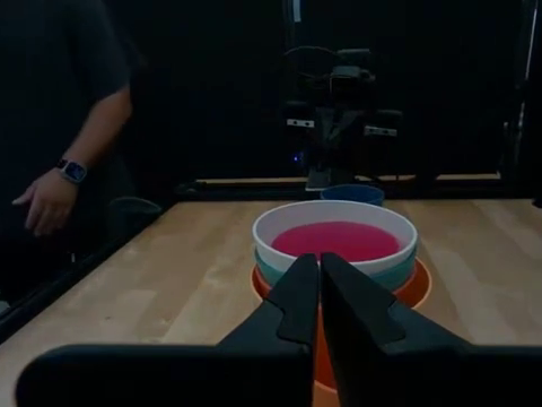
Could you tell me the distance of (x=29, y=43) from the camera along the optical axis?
656 millimetres

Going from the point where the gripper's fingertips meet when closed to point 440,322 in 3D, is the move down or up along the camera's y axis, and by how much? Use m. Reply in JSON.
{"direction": "down", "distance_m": 0.103}

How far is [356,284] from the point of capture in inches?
3.20

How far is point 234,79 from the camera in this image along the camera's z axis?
3.526 ft

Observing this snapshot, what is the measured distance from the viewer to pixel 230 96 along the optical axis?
3.571 feet

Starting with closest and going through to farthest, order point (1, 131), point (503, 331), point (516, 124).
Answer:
point (503, 331) < point (1, 131) < point (516, 124)

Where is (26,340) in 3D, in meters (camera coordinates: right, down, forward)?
(-0.259, 0.145, 0.390)

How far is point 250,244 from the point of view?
0.582 metres

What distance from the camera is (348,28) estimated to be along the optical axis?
962mm

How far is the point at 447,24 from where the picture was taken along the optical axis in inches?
35.91

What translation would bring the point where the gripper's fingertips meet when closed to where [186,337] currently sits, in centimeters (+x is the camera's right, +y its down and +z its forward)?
(-10.0, 11.8, 27.0)

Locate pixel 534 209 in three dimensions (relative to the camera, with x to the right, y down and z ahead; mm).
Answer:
(468, 11, 629)

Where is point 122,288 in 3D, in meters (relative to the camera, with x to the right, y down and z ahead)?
(-0.193, 0.111, 0.480)

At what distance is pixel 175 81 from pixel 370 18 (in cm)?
58.1

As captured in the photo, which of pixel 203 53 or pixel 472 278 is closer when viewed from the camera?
pixel 472 278

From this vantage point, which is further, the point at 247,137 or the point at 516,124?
the point at 247,137

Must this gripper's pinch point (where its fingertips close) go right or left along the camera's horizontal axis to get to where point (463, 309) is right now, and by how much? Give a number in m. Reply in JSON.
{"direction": "right", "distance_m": 0.195}

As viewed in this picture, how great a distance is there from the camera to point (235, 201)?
2.583 ft

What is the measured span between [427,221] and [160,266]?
0.442m

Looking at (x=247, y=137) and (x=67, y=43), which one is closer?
(x=67, y=43)

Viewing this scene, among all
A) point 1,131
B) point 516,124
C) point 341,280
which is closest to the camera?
point 341,280

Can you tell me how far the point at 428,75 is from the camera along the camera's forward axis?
948mm

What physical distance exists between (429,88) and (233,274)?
0.774 meters

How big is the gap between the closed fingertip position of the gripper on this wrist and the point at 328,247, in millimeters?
270

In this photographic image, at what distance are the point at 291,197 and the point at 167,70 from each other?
611 millimetres

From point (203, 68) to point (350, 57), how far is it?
607 millimetres

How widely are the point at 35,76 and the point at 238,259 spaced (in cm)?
50.9
